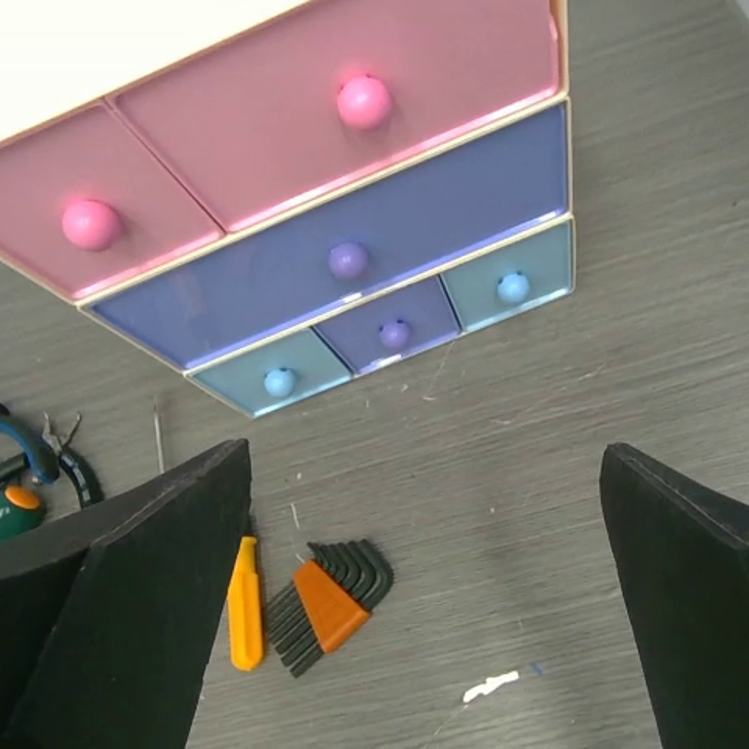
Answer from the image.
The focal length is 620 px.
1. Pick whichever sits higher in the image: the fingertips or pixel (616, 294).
pixel (616, 294)
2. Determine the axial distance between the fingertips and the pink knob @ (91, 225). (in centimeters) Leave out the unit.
10.5
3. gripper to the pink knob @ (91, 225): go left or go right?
left
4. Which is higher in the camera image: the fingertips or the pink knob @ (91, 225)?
the pink knob @ (91, 225)
